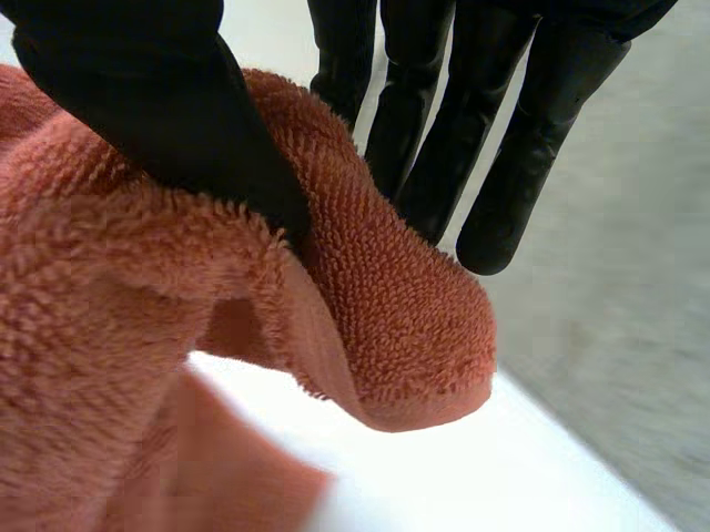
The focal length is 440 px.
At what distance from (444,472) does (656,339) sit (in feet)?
1.121

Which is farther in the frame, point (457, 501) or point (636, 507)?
point (636, 507)

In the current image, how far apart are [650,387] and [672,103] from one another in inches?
14.14

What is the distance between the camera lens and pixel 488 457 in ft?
1.422

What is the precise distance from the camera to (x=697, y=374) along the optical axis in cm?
50.4

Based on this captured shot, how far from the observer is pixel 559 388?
596mm

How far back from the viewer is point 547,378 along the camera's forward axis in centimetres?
60.8

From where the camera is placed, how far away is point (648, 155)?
0.561m

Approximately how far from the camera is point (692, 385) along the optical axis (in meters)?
0.505

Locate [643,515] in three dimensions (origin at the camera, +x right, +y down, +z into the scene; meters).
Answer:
(0.330, 0.286, 0.487)

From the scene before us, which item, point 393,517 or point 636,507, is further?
point 636,507

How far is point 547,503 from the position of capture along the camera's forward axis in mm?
416

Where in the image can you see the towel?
(366, 300)

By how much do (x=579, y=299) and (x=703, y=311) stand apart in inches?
5.26

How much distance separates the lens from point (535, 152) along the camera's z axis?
0.389 ft

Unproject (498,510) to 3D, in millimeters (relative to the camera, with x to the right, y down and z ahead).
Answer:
(127, 215, 374)

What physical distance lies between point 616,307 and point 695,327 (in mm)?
83

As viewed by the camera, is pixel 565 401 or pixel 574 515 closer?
pixel 574 515
